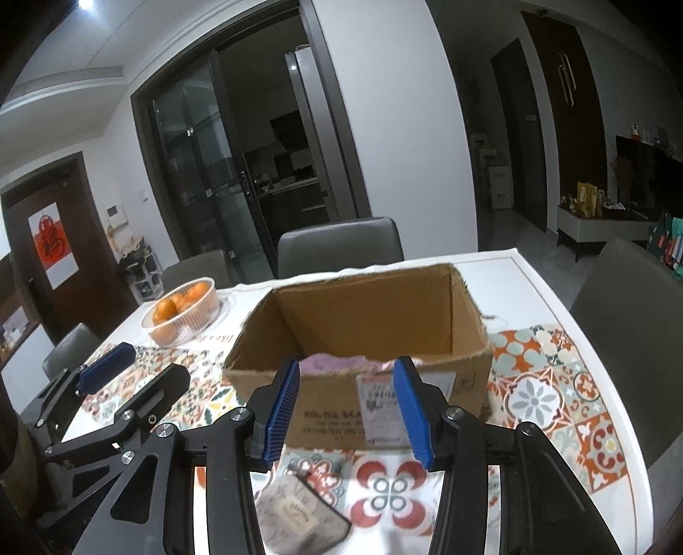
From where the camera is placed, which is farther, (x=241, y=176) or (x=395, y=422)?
(x=241, y=176)

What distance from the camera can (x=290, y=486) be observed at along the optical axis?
22.7 centimetres

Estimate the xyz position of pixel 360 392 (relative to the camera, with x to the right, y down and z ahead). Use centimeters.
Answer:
(1.2, 7.8, 19.8)

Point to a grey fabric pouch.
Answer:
[299,519]

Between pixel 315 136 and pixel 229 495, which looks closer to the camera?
pixel 229 495

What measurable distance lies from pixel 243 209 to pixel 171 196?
0.706 meters

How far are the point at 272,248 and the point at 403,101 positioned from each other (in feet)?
4.149

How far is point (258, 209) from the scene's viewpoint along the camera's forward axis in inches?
63.85

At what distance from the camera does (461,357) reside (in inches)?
6.68

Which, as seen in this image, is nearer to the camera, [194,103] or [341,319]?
[341,319]

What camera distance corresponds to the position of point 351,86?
1.039 m

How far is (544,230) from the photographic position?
7.047 feet

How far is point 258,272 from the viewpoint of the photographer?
1918mm

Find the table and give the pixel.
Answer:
(258,290)

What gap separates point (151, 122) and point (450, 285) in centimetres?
234.7

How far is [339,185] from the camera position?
1506 millimetres

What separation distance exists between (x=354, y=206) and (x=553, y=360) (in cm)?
137.2

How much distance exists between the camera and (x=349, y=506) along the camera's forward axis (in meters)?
0.210

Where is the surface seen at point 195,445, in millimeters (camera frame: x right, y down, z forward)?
(-49, 49, 66)
